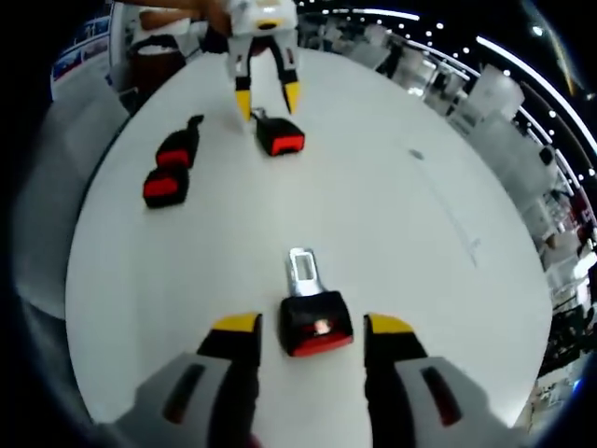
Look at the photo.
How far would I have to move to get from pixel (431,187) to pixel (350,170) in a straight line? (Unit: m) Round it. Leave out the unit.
0.16
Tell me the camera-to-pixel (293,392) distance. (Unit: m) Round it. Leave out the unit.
0.12
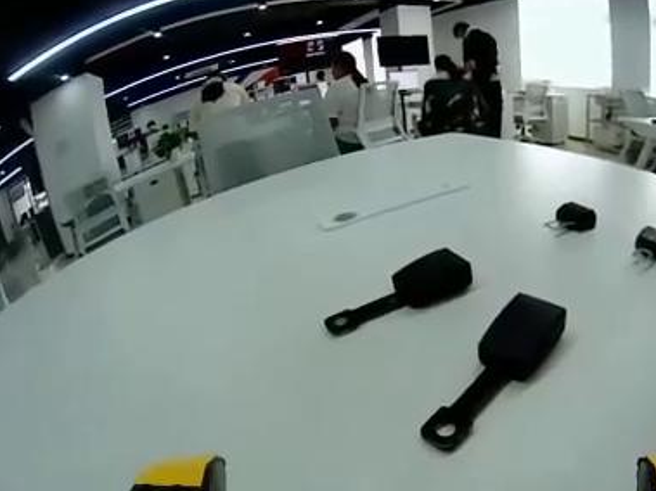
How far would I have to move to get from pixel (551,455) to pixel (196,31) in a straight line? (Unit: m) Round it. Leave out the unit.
6.73
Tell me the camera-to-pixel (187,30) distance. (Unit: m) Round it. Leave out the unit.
4.99
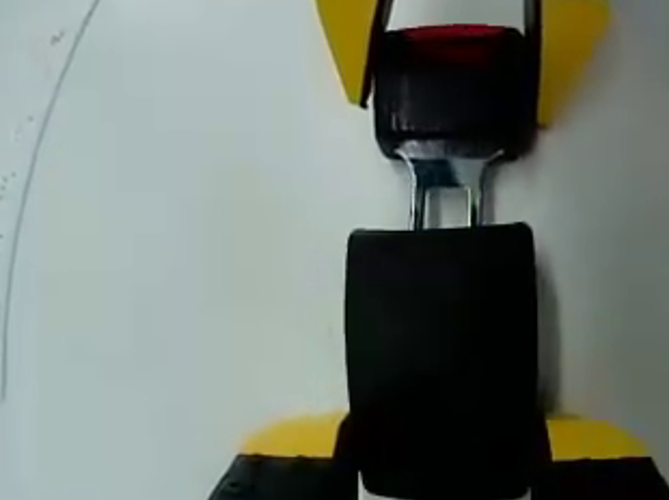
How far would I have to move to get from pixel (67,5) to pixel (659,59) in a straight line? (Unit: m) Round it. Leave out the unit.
0.42
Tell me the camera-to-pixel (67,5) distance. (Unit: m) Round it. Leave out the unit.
0.30
